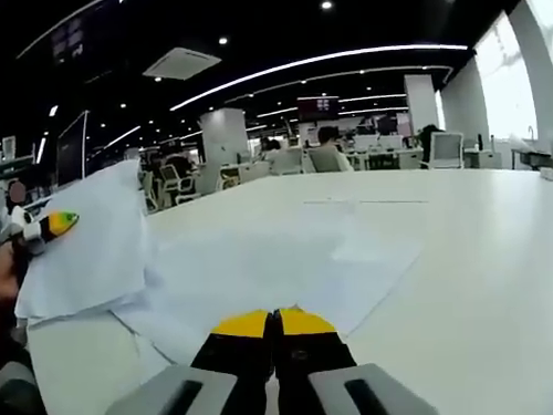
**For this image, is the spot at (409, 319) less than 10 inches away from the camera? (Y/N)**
Y

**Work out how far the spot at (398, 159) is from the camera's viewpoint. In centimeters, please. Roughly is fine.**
282

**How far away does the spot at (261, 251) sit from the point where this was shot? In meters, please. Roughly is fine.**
0.31

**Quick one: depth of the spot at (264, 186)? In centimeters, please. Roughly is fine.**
92

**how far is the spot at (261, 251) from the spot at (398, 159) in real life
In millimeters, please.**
3098

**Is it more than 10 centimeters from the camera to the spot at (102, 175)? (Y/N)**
Y

